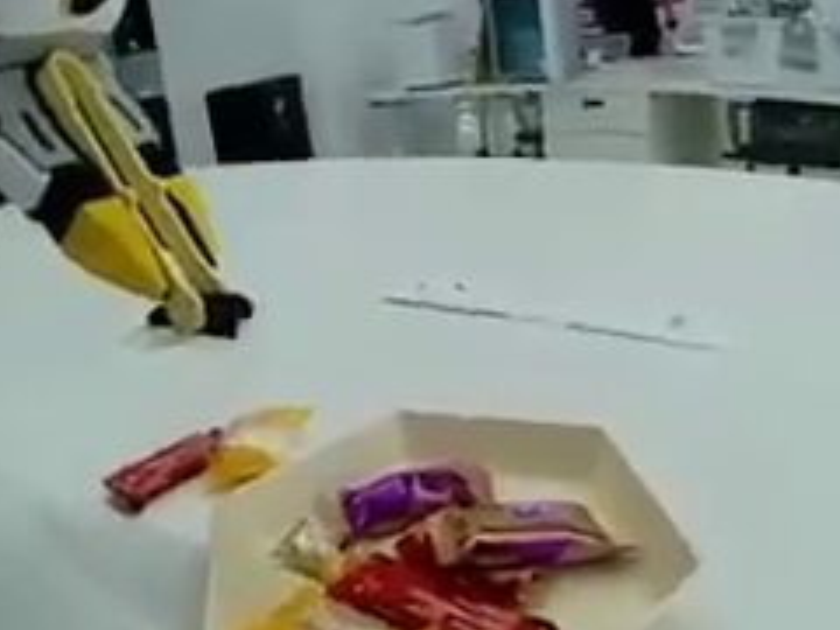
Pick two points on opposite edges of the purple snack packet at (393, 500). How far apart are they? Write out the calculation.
Real size ≈ 7.1 cm
Edges: (339, 518), (479, 473)
Size in the image = √((479 − 339)² + (518 − 473)²) = 147 px
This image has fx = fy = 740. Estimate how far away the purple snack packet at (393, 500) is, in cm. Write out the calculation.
Distance = focal length × real size ÷ size in the image = 740 × 7.1 ÷ 147 = 35.7 cm
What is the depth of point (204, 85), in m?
3.17
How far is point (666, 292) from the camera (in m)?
0.60
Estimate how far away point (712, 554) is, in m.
0.32
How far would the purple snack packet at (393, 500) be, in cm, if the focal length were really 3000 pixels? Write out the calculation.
Distance = focal length × real size ÷ size in the image = 3000 × 7.1 ÷ 147 = 144.9 cm
